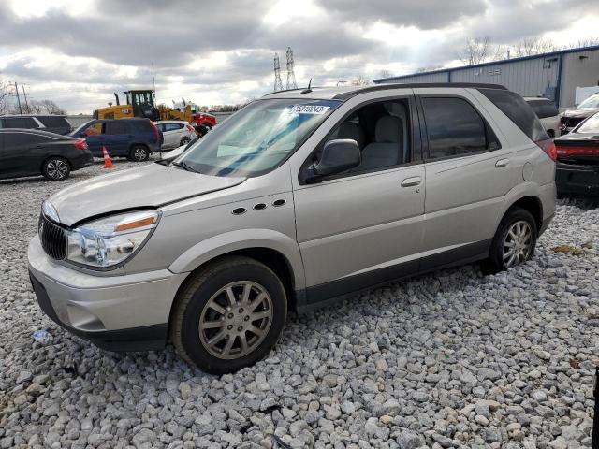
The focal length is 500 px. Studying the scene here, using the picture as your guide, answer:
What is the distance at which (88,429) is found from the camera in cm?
283

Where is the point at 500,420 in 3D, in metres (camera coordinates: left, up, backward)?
(-1.12, -1.09, -2.76)

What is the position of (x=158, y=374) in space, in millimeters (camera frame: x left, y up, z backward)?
(942, -1005, -3316)

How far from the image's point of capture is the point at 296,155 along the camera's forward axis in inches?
133

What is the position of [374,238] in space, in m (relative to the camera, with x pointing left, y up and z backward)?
(-0.56, -0.11, -3.68)

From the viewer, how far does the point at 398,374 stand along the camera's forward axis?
324cm

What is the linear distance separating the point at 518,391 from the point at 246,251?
1893 millimetres

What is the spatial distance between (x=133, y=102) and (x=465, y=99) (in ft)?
89.2

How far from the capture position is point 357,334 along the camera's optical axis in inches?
148

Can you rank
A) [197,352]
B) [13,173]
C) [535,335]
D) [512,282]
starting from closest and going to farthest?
[197,352], [535,335], [512,282], [13,173]

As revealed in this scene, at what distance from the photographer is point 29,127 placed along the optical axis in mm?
18719

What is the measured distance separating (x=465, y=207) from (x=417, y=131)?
2.58 feet

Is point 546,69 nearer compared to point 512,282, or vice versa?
point 512,282

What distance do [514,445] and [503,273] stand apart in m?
2.40

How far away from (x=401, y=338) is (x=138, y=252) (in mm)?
2029

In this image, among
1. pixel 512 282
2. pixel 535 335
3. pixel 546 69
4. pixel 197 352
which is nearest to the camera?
pixel 197 352

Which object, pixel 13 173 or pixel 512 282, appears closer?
pixel 512 282

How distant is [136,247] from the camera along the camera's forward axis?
112 inches

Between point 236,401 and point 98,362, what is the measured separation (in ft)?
3.79

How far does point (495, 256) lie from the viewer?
4.67m

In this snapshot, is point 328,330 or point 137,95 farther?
point 137,95

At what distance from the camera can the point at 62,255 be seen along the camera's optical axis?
10.1ft

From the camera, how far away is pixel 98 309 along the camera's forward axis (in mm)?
2803
